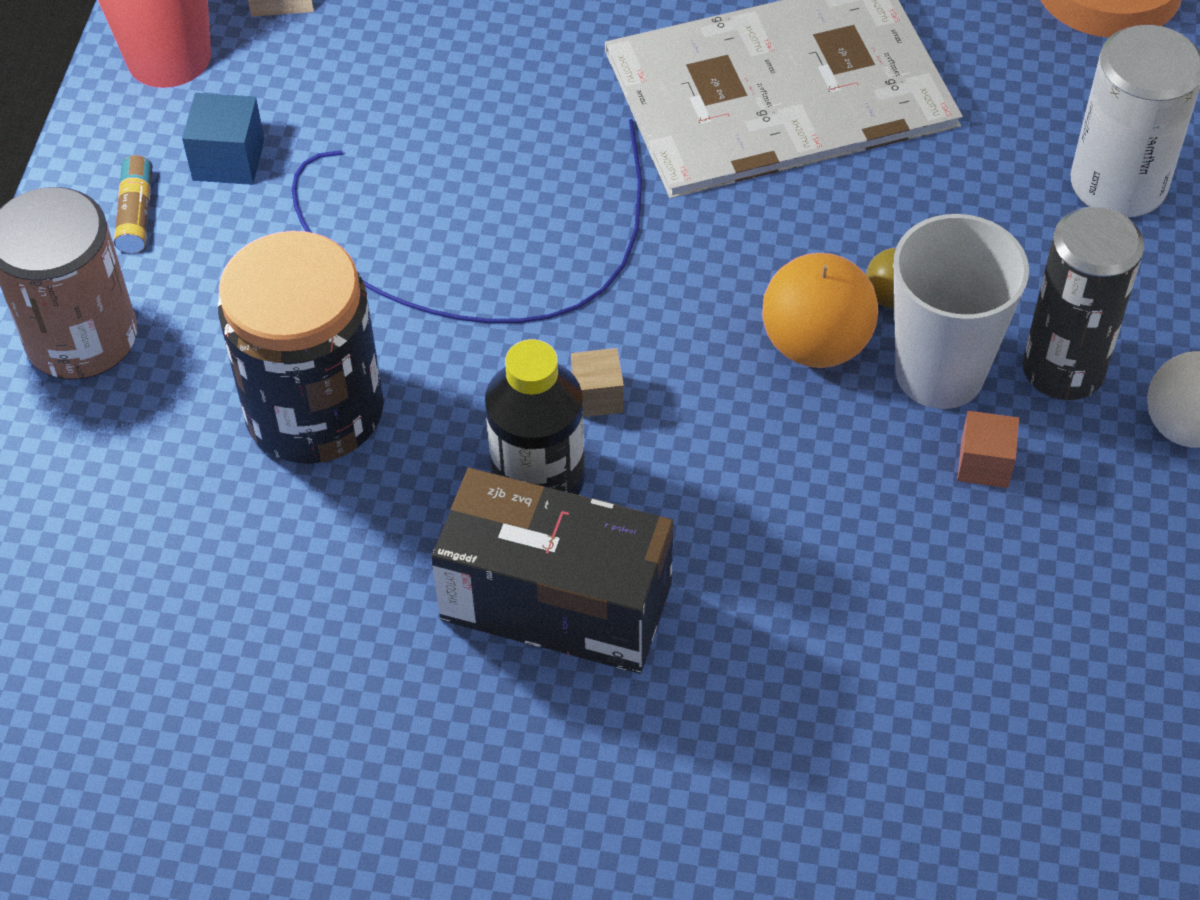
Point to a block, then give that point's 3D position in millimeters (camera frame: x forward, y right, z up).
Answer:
(223, 138), at (1469, -253, 209)

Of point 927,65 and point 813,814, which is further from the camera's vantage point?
point 927,65

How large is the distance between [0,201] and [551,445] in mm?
1615

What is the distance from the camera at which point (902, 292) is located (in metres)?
1.310

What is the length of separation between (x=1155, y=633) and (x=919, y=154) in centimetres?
39.5

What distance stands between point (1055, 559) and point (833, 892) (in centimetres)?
26.0

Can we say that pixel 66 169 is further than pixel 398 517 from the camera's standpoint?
Yes

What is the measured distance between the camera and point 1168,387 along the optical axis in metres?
1.336

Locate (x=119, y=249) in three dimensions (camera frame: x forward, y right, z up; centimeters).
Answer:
(146.4, -32.2, 13.4)

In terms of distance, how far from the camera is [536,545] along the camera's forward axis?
1.247 meters

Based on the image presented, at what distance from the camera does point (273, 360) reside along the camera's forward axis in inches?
50.29

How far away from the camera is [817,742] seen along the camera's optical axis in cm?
125.7

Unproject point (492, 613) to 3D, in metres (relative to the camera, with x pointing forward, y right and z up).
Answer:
(1.278, -0.063, -0.096)

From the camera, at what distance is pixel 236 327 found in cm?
127.4

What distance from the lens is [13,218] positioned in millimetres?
1343

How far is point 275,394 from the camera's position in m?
1.305

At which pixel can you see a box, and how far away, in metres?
[553,569], 1.238 metres

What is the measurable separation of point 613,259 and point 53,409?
14.87 inches

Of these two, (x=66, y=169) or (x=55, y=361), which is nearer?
(x=55, y=361)
